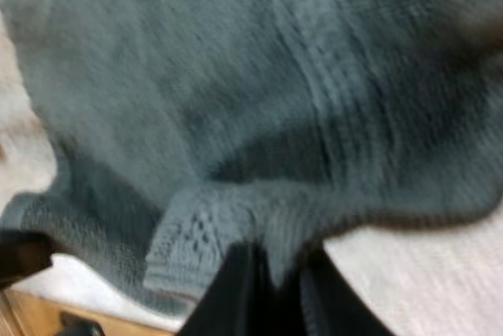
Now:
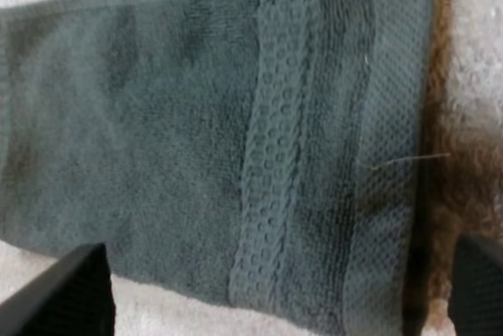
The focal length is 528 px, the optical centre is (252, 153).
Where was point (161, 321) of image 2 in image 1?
hidden
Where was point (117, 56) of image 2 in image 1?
out of view
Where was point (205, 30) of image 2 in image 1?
out of view
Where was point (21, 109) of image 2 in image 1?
out of view
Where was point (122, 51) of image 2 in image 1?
out of view
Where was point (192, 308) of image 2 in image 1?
hidden
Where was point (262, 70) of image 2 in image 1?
out of view
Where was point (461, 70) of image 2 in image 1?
out of view
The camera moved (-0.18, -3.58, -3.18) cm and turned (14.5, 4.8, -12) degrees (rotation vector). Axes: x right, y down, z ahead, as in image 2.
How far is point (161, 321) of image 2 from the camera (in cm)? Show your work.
Match in image 1: hidden, so can't triangulate
Estimated depth ≈ 27.1 cm
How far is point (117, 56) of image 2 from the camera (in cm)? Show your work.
Match in image 1: out of view, so can't triangulate
Estimated depth ≈ 27.7 cm
